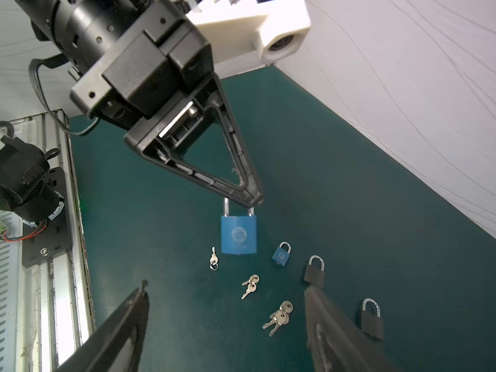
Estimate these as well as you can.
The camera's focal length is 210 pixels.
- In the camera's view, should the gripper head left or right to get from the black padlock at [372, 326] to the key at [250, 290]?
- Left.
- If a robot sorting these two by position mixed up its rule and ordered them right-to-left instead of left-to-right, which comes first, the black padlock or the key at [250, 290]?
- The black padlock.
